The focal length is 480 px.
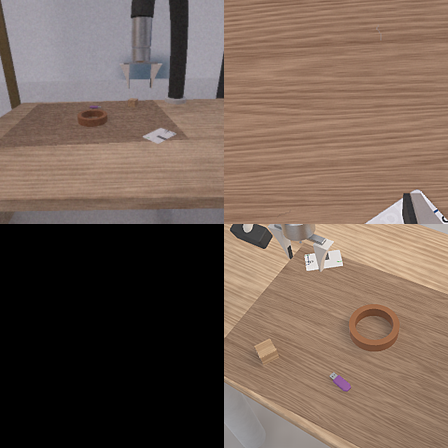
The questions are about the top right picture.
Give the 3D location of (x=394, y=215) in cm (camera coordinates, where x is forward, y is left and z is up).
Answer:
(29.2, -3.5, -6.2)

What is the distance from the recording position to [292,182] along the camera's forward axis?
0.934 ft

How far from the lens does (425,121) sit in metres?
0.268

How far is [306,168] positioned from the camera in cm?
28.1

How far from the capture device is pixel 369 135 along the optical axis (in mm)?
271

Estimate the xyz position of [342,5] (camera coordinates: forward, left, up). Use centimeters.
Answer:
(24.1, -0.3, 5.4)

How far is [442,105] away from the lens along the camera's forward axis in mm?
264

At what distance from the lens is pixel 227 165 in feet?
0.919

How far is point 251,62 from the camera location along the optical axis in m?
0.254

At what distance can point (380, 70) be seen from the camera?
0.256 meters

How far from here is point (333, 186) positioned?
286 millimetres
